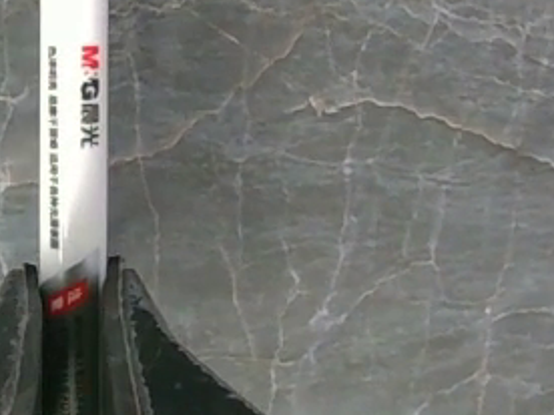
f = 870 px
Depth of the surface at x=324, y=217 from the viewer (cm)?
17.5 cm
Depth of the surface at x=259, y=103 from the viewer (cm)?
16.3 cm
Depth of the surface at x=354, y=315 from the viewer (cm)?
18.5 cm
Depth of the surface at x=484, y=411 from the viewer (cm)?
20.4 cm
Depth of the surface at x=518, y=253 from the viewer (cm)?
19.2 cm
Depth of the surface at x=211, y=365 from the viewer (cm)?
17.9 cm
